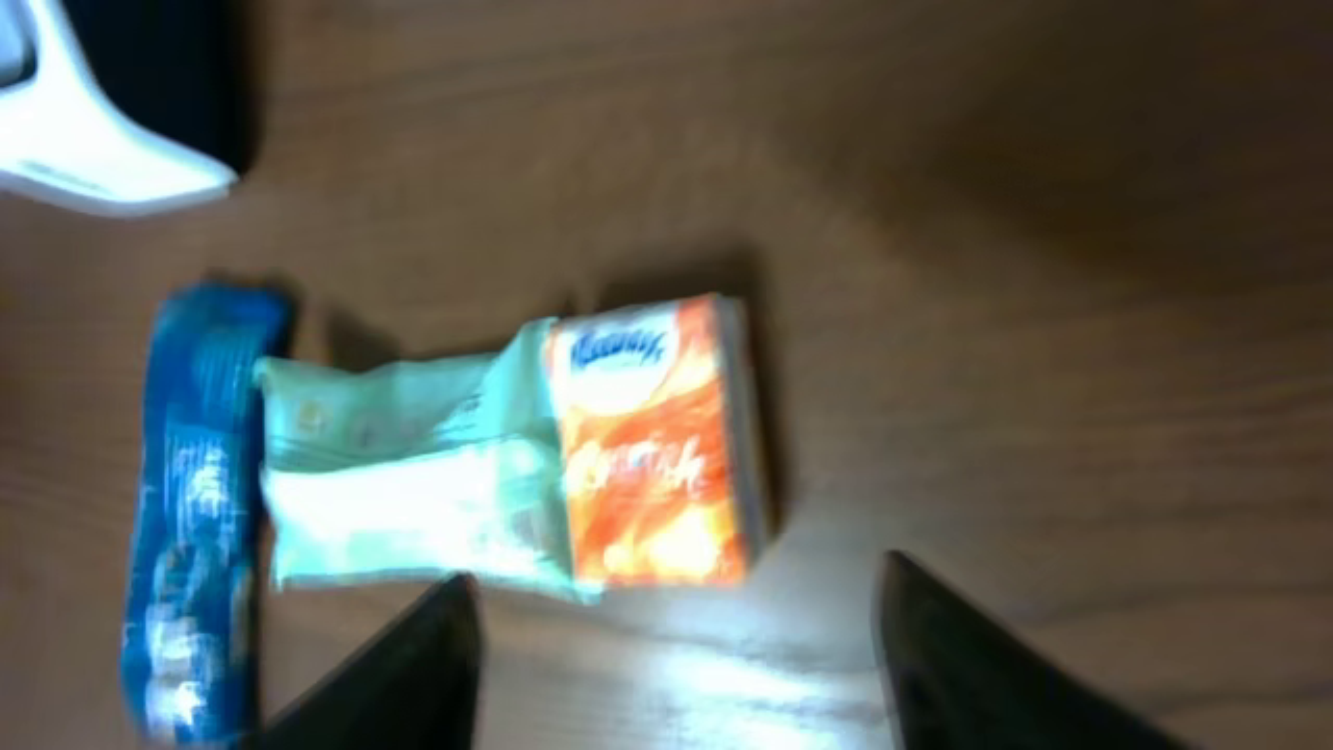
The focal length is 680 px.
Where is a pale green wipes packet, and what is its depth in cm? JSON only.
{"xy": [409, 478], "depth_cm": 20.0}
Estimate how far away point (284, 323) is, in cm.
26.2
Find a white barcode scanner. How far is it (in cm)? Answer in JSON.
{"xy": [128, 144], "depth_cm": 23.5}
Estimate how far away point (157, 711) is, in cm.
27.2
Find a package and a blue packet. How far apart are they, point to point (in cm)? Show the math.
Package: pixel (646, 363), depth ≈ 17.5 cm
Blue packet: pixel (188, 665), depth ≈ 26.6 cm
Difference in the image plane ≈ 22.0 cm
Depth difference = 26.6 − 17.5 = 9.1 cm
Distance = √(difference in the image plane² + depth difference²) = √(22.0² + 9.1²) = 23.8 cm
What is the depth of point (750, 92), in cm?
19.2
